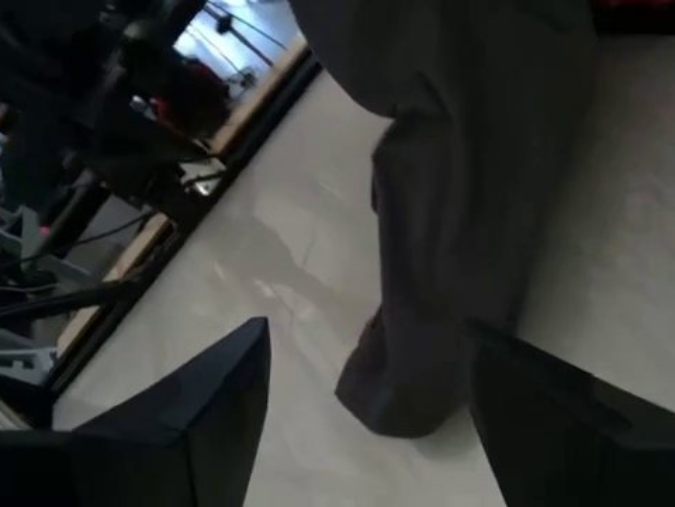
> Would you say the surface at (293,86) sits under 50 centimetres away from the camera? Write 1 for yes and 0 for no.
0
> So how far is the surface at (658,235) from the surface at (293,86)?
About 52.6 centimetres
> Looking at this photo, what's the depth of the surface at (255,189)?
About 60.9 centimetres
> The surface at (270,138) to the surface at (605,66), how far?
About 42.8 centimetres
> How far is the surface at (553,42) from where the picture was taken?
About 27.1 centimetres
